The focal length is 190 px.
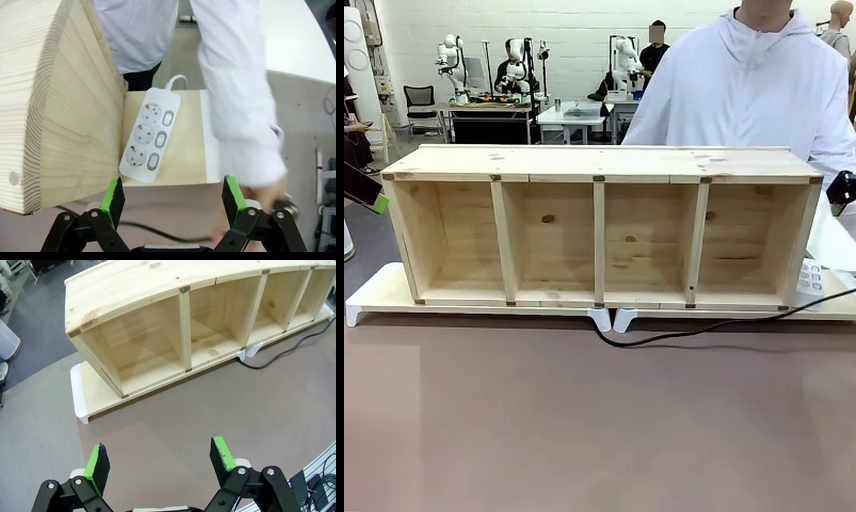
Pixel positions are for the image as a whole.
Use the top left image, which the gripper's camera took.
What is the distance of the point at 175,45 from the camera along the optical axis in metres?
1.556

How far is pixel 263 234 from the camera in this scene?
85 millimetres

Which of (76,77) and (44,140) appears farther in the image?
(76,77)

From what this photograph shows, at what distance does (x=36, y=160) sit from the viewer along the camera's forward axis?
0.314 feet

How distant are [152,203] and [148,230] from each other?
0.215 feet

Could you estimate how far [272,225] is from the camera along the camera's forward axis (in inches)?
3.23

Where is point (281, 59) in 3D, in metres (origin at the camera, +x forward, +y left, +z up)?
(0.526, -0.382, 0.240)

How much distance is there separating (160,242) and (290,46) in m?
0.746

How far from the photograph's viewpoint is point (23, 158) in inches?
3.27

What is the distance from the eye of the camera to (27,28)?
0.326ft

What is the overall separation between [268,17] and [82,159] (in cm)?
77.5

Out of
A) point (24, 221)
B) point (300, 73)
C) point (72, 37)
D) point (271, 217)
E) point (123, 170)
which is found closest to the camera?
point (271, 217)

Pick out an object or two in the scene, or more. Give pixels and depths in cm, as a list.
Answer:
- white power strip (153, 134): 34.7 cm

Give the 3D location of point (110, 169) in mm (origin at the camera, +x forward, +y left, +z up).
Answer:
(289, 92, -61)

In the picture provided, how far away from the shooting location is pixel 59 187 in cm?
12.3

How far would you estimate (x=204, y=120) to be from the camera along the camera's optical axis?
39.5 centimetres

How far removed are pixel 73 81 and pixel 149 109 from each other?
8.45 inches

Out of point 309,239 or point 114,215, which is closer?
point 114,215
